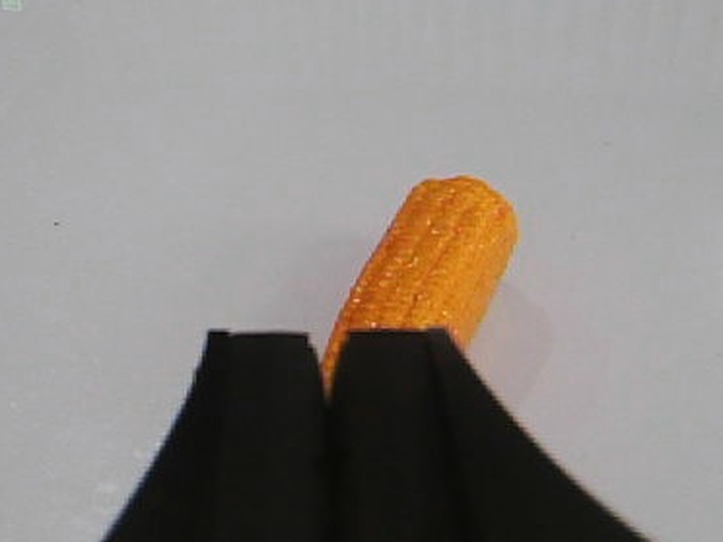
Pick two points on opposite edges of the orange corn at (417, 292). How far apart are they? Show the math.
Physical size ≈ 4.6 cm
Edges: (364, 266), (481, 325)
Size in the image = √((481 − 364)² + (325 − 266)²) = 131 px
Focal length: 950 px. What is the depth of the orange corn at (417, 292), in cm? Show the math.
Distance from the camera = focal length × physical size / size in the image = 950 × 4.6 / 131 = 33.4 cm
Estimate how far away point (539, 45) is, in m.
0.583
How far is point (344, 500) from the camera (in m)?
0.087
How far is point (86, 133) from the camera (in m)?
0.506
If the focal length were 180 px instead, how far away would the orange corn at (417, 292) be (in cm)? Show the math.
Distance from the camera = focal length × physical size / size in the image = 180 × 4.6 / 131 = 6.3 cm
